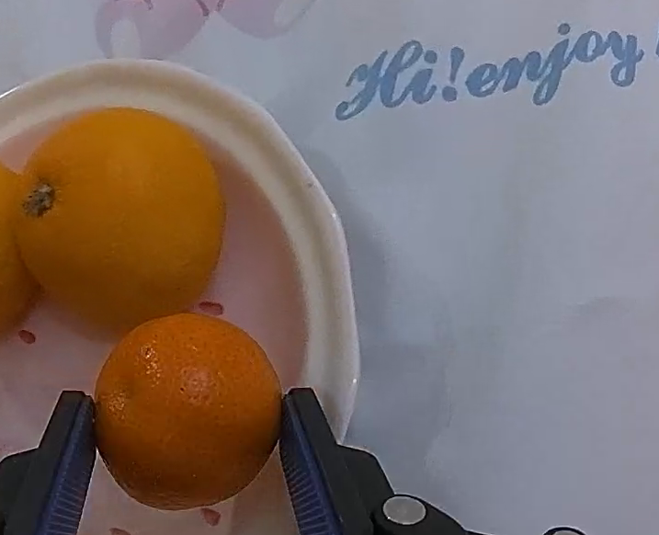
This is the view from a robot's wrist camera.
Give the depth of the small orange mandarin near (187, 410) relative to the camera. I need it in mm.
Approximately 105 mm.
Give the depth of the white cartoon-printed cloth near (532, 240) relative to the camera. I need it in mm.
Approximately 140 mm.
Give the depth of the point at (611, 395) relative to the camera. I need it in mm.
Approximately 129 mm.
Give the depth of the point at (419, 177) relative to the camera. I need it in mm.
Approximately 152 mm.
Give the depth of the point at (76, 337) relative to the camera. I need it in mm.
Approximately 174 mm.
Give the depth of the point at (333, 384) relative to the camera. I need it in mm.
Approximately 131 mm.
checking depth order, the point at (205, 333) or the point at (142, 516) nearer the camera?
The point at (205, 333).
